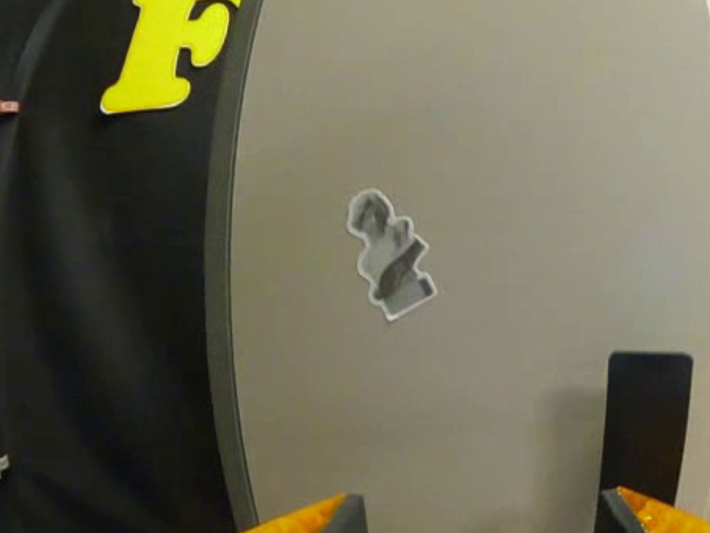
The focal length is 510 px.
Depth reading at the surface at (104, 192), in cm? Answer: around 77.8 cm
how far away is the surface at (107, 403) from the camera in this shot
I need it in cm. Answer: around 76.7 cm
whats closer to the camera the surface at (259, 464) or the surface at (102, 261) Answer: the surface at (259, 464)
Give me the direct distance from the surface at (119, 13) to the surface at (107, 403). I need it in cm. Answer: around 80.3 cm
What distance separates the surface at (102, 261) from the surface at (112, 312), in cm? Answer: around 9.6 cm
